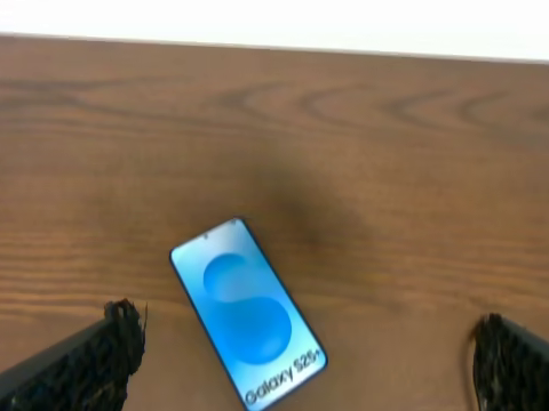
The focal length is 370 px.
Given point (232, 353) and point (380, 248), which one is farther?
point (380, 248)

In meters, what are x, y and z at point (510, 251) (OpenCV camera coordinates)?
(0.241, 0.047, 0.357)

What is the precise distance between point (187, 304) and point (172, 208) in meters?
0.098

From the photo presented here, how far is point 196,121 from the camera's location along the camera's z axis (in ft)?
1.405

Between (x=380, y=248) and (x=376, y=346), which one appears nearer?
(x=376, y=346)

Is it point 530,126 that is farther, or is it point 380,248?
point 530,126

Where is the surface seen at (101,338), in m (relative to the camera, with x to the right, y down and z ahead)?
(-0.039, 0.030, 0.088)

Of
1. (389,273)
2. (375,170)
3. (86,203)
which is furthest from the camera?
(375,170)

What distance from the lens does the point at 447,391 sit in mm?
296

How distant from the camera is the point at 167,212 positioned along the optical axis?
37.2 cm

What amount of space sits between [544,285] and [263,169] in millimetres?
307

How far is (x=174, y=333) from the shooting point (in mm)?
318

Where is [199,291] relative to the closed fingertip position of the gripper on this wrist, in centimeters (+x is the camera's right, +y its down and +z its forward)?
(-7.2, 4.1, 23.2)

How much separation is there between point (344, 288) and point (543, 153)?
307 millimetres

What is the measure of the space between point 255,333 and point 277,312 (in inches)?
0.99

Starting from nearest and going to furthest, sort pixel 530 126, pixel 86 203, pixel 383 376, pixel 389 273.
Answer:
pixel 383 376 → pixel 389 273 → pixel 86 203 → pixel 530 126

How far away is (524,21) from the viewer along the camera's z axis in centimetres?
45.0

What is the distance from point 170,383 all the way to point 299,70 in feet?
1.233

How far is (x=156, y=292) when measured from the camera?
335 millimetres

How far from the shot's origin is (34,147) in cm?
40.7

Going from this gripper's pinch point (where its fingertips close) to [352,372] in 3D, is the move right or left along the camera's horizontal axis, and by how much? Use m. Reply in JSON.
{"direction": "right", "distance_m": 0.057}

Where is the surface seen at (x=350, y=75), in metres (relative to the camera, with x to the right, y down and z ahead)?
(0.098, -0.168, 0.473)

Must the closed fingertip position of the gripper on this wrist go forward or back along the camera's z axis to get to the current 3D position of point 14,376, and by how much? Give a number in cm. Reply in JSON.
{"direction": "back", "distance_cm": 2.7}

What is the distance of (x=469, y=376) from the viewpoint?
302 mm

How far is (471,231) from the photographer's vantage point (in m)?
0.367

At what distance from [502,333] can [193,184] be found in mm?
338

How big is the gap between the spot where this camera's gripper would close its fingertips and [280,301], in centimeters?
23.3
